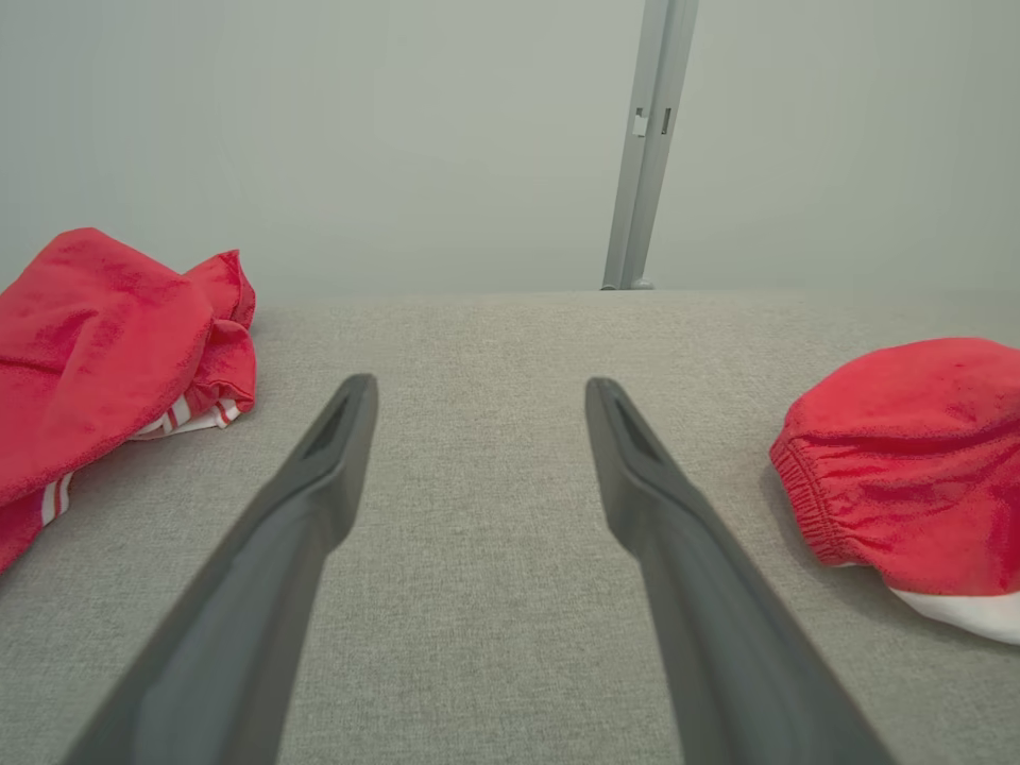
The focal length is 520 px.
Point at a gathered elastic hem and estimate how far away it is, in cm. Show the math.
Position in the image: (804, 499)
Edges: (777, 438), (834, 565)
Size in pixels = √((834 − 777)² + (565 − 438)²) = 139 px
True size ≈ 6.4 cm
Depth = focal length × true size / size in pixels = 520 × 6.4 / 139 = 23.9 cm
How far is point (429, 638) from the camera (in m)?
0.22
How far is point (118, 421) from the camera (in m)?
0.26
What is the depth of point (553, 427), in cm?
32.0
